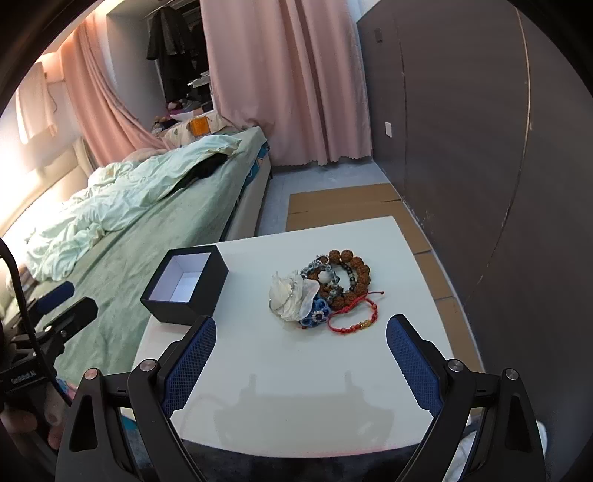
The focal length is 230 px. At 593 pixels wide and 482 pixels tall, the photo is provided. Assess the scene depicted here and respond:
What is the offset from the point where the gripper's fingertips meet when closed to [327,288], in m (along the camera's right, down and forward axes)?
(0.034, 0.005, 0.158)

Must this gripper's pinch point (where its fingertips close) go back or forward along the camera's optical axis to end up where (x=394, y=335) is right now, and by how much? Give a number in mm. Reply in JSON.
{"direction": "back", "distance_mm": 32}

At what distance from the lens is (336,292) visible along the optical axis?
0.27m

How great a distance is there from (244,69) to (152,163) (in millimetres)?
847

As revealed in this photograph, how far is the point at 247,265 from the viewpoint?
0.37 m

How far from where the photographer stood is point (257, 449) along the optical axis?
16.6cm

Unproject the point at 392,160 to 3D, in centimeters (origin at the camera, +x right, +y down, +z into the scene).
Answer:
(55.8, -57.2, 122.0)

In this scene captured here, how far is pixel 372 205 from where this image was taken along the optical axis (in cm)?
119.8

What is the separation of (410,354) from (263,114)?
167.5 centimetres

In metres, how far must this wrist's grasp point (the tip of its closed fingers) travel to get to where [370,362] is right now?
0.14

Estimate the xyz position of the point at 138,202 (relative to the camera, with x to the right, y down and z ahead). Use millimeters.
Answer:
(-594, -194, 672)

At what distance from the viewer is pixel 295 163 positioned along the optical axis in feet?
5.47

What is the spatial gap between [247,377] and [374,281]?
0.667ft

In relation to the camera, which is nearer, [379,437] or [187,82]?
[379,437]

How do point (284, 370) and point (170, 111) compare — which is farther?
point (170, 111)

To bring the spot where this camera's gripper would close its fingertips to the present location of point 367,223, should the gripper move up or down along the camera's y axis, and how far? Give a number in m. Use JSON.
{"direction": "up", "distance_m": 0.094}

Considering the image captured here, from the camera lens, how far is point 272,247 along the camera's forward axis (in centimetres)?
39.4

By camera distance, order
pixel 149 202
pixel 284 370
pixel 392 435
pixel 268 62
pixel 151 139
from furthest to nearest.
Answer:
pixel 151 139 > pixel 268 62 > pixel 149 202 > pixel 284 370 > pixel 392 435

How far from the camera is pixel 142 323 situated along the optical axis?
31.4cm

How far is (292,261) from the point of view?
1.182 feet

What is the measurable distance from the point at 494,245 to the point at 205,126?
1.64 meters

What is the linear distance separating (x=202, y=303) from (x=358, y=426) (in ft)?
0.79

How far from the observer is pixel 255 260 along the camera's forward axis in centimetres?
37.9

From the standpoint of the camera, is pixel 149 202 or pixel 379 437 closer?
pixel 379 437

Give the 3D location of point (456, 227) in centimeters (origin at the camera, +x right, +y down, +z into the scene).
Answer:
(54.8, -9.6, 66.0)

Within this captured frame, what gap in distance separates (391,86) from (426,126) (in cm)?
42.7

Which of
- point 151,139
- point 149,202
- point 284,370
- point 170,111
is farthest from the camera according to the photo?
point 170,111
